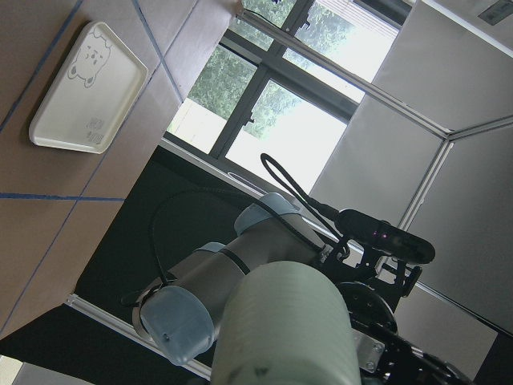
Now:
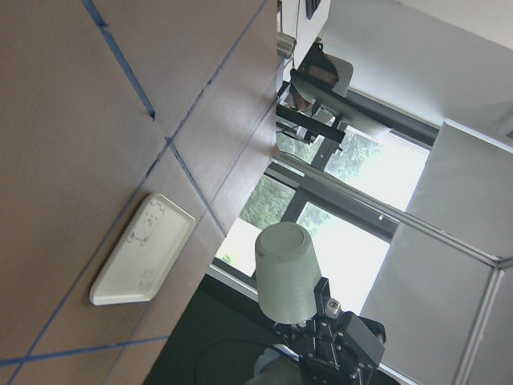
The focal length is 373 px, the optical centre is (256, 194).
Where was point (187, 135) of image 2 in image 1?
out of view
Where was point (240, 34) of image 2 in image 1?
out of view
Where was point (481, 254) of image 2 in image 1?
[435, 126]
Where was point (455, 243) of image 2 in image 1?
[412, 117]
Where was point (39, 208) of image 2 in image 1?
out of view
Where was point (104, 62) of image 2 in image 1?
out of view
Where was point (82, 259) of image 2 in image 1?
[15, 86]
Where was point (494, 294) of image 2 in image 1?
[439, 167]
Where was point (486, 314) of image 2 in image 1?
[428, 184]
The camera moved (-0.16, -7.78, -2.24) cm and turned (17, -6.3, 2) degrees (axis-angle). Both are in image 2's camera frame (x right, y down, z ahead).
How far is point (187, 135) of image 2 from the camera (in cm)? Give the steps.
Same point in image 1: out of view, so can't triangulate
Depth ≈ 70.7 cm
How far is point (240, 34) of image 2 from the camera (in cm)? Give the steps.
Same point in image 1: out of view, so can't triangulate
Depth ≈ 70.6 cm
